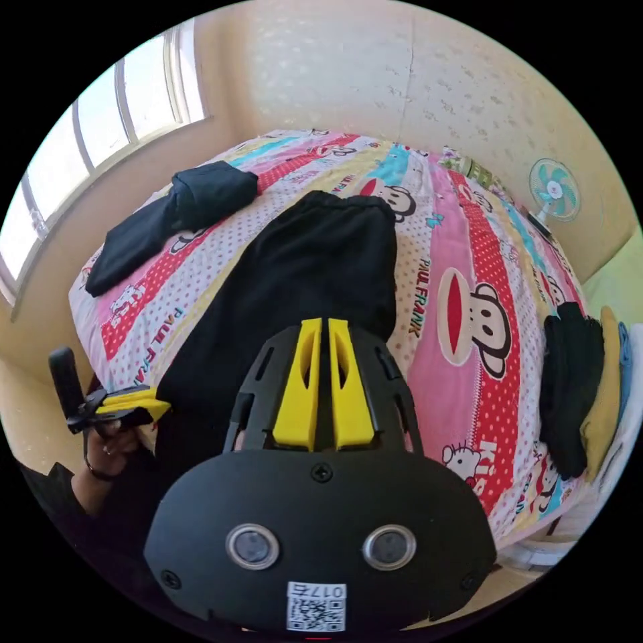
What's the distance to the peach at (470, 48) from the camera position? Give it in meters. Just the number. Not in frame
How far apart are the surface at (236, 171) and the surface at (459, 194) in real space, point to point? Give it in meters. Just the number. 0.848
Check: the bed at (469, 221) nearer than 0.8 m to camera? Yep
